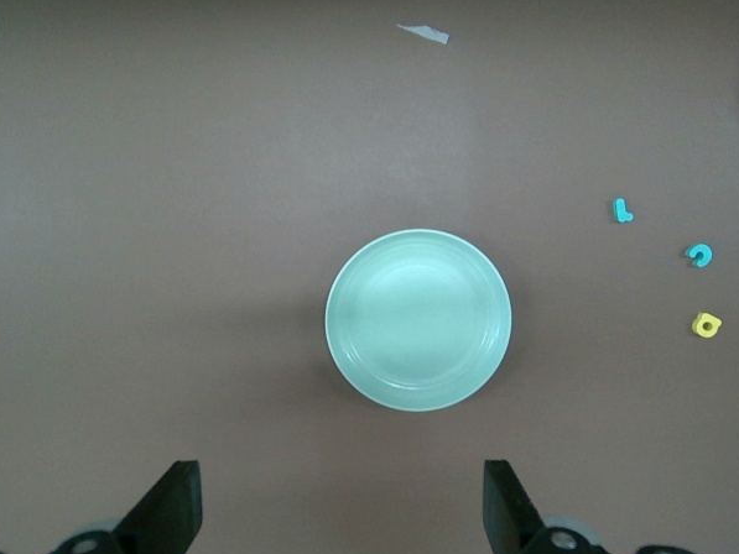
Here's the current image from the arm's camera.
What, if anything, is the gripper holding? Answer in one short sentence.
The gripper is not holding anything.
Camera distance of the spot at (581, 212)? Use a full sentence.
In this image, the depth of the spot at (581, 212) is roughly 0.521 m.
depth from camera for the spot at (666, 40)
Use a full sentence.
Looking through the camera, the spot at (666, 40) is about 0.501 m away.
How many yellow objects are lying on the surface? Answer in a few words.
One yellow object.
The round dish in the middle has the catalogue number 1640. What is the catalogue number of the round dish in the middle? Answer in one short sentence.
Its catalogue number is 1640.
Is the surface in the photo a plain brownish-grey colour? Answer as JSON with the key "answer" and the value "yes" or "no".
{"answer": "yes"}
What distance is the green plate at (420, 318) from the camera at? Use a full sentence.
In camera coordinates, the green plate at (420, 318) has a depth of 0.530 m.
